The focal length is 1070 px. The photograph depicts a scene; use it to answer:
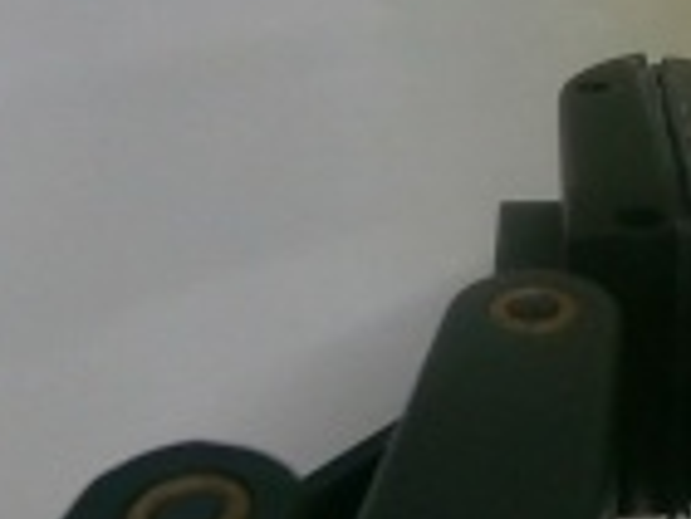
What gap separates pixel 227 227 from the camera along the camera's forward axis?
0.453 feet

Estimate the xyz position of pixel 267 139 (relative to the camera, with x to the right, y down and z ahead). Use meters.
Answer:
(-0.009, -0.015, 0.138)

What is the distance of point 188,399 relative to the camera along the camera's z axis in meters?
0.137

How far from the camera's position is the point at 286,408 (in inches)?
5.36

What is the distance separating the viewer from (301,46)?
13.9 centimetres

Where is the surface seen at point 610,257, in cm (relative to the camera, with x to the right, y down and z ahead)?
(2.0, 0.0, 7.8)

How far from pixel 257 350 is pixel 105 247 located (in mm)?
22

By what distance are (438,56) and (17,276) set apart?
58 millimetres

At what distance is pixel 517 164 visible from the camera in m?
0.139

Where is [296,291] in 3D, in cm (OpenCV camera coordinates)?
(-0.5, 0.4, 13.7)

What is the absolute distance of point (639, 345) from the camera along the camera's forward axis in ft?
0.261

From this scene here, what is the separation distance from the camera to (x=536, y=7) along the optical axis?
0.452ft

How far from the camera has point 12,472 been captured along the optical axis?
0.138 metres

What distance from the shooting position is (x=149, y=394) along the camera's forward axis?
0.450 feet
